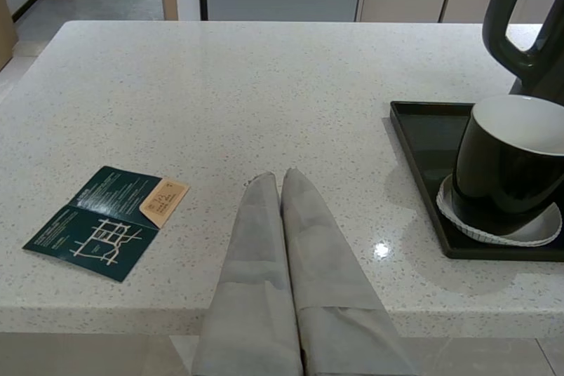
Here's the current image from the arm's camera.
> Tell me the distance between the cup at (497, 182) and the white saucer at (540, 231).
Straight line: 7.3 centimeters.
> Compute the real length of the cup.
That's around 12.1 centimeters.
